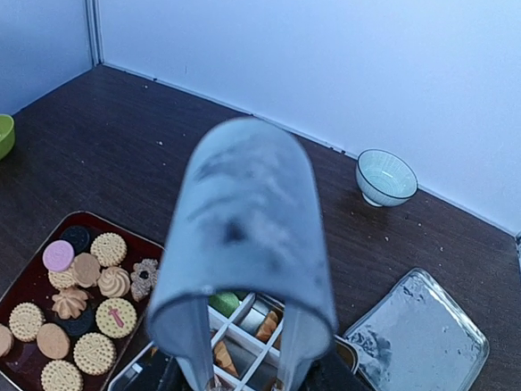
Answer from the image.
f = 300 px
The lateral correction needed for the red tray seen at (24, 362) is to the left.
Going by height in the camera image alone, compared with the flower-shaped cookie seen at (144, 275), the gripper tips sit lower.
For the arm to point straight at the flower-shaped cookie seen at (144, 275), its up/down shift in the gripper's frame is 15.4 cm down.
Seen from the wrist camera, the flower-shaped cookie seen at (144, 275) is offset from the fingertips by 11.4 cm to the left.
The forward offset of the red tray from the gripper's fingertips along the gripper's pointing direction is 6.6 cm.
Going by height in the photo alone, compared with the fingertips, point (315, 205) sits higher.
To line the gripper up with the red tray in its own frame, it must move 19.7 cm down.
